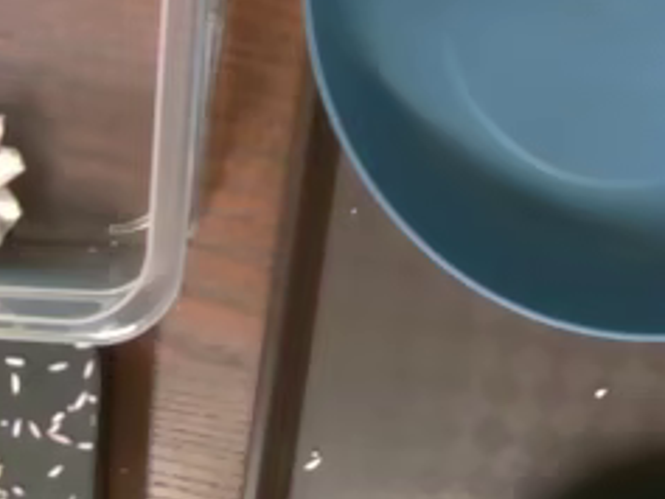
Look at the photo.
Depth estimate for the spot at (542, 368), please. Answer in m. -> About 0.308 m.
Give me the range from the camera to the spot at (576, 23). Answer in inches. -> Maybe 11.7 in.
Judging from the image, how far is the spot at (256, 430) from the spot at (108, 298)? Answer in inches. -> Around 4.2 in.
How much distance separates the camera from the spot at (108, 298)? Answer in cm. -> It's 22.1 cm away.
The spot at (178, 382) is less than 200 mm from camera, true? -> no
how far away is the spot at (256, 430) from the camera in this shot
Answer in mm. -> Maybe 312 mm.
